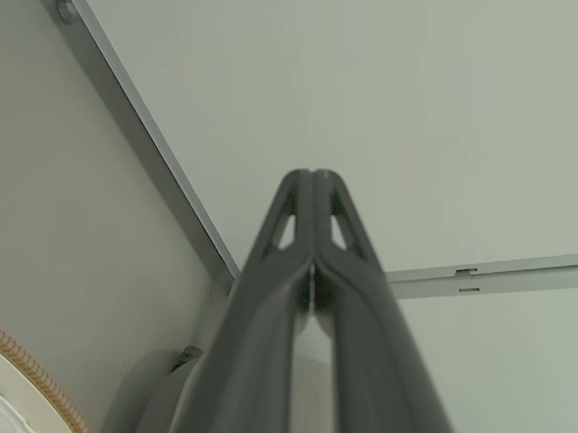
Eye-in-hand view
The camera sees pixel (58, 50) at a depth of 0.660 m.
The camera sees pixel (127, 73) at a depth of 0.671 m.
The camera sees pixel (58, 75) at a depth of 0.656 m.
